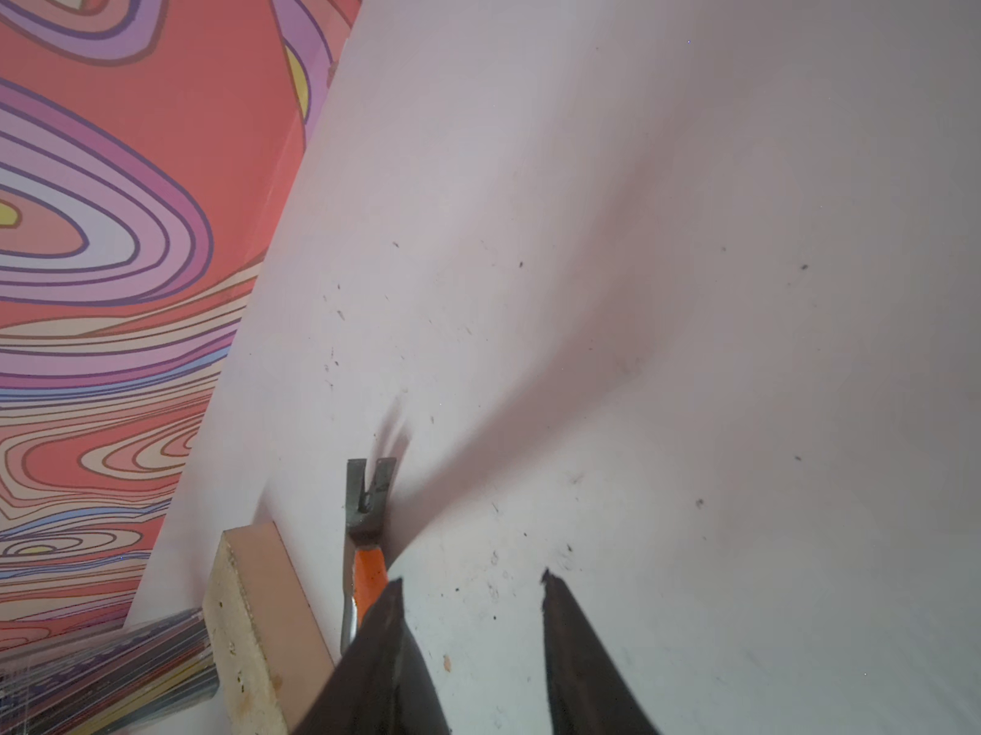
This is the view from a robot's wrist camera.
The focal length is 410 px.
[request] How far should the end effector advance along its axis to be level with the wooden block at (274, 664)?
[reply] About 97mm
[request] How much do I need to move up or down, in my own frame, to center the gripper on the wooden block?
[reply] 196mm down
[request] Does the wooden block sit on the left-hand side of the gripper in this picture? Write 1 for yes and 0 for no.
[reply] 1
